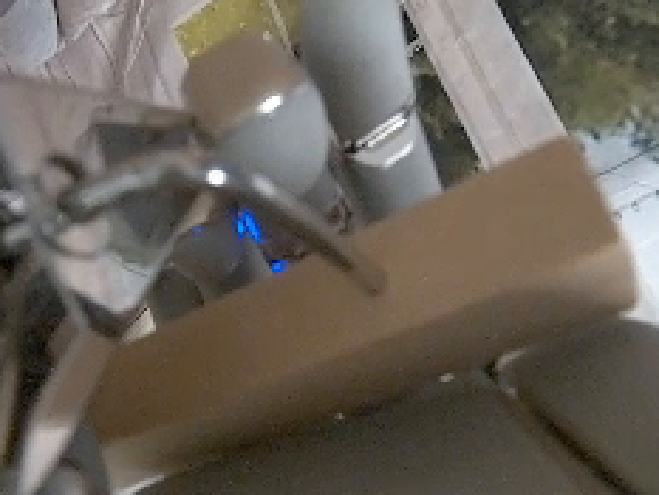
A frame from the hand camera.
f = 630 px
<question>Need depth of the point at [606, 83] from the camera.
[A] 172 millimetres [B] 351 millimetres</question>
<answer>B</answer>
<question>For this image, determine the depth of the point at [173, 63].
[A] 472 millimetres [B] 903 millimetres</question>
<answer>A</answer>
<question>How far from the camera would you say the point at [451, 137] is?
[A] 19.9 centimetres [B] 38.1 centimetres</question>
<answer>B</answer>
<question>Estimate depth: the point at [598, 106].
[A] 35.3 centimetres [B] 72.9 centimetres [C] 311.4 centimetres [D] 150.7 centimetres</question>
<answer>A</answer>
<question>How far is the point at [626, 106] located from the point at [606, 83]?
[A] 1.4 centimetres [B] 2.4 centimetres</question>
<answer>A</answer>
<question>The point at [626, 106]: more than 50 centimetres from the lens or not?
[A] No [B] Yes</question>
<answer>A</answer>
